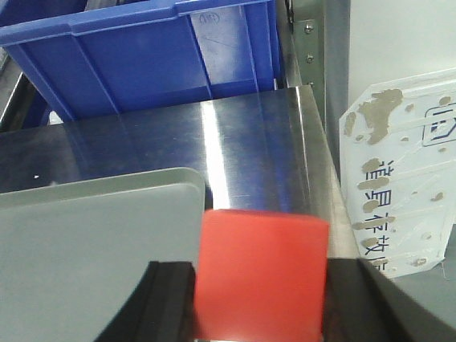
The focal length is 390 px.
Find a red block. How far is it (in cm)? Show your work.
Location: (261, 277)
Opposite edges: (196, 273), (325, 283)
Span in pixels = √((325 − 196)² + (283 − 273)²) = 129 px
Real span ≈ 3.3 cm
Depth = focal length × real span ÷ span in pixels = 390 × 3.3 ÷ 129 = 10.0 cm
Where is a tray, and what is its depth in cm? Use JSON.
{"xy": [97, 242], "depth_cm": 38.3}
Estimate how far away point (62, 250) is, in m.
0.383
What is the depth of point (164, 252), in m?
0.363
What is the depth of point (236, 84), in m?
0.531
